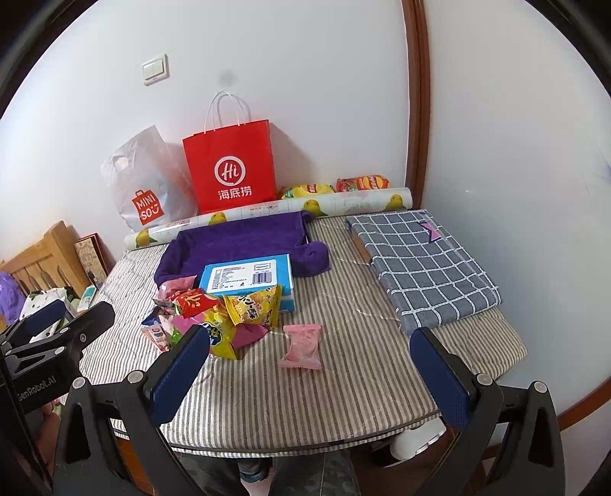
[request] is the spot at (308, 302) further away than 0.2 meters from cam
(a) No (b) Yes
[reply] (b) Yes
